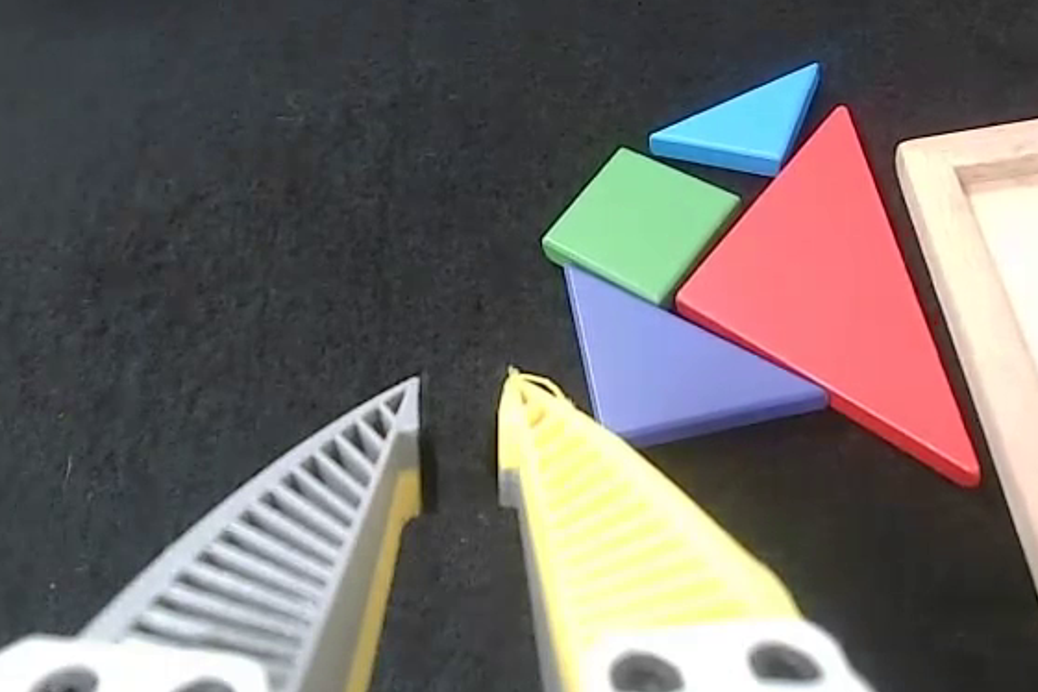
Sliding the large red triangle located at <824, 293> toward the green square? Push it left or right, as the camera sees it?
Left
A speaker who always confuses left and right asks for 'the right one' of the large red triangle located at <824, 293> and the green square in this picture. Which do they actually want, the large red triangle located at <824, 293> or the green square?
The green square
